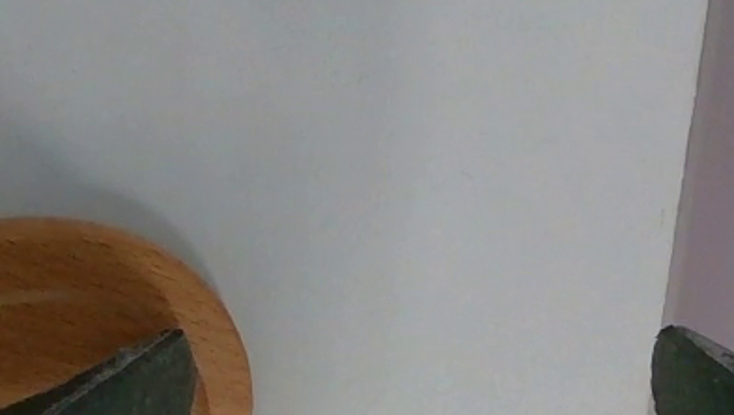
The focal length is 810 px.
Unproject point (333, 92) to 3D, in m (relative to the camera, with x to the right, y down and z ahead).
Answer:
(-0.006, -0.023, 0.166)

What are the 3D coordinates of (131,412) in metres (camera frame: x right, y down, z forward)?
(-0.035, 0.031, 0.122)

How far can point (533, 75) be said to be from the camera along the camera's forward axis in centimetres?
20.0

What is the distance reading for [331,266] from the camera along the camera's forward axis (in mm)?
178

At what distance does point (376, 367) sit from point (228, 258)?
5.4cm

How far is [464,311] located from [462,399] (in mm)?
28

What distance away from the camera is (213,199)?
0.156 meters

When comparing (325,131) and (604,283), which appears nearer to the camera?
(325,131)

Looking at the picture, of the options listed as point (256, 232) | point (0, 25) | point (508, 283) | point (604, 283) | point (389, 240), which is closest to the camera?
point (0, 25)

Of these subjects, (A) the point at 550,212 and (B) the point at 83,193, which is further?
(A) the point at 550,212

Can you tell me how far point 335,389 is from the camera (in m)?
0.189

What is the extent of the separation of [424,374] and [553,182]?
0.062m

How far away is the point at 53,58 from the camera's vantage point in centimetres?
13.2

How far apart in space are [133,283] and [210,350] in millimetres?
23

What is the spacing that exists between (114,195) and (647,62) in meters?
0.155

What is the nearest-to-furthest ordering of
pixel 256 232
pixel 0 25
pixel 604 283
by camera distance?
1. pixel 0 25
2. pixel 256 232
3. pixel 604 283

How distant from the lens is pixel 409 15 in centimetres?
17.2

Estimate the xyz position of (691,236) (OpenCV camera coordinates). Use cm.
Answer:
(14.2, 1.3, 34.0)

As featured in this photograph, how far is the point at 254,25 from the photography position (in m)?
0.151

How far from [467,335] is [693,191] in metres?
0.171

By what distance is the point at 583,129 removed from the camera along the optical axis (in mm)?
218

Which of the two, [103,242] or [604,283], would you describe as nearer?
[103,242]

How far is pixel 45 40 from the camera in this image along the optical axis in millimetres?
130
